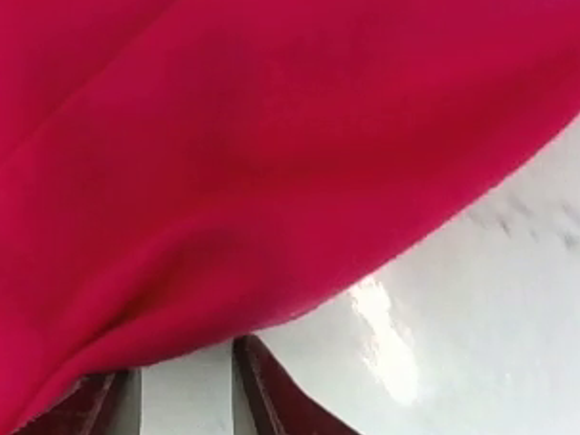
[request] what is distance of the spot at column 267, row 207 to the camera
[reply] 14 cm.
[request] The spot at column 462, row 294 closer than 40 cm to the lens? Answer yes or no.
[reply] Yes.
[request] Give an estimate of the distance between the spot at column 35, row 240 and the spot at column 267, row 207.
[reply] Just about 4 cm.
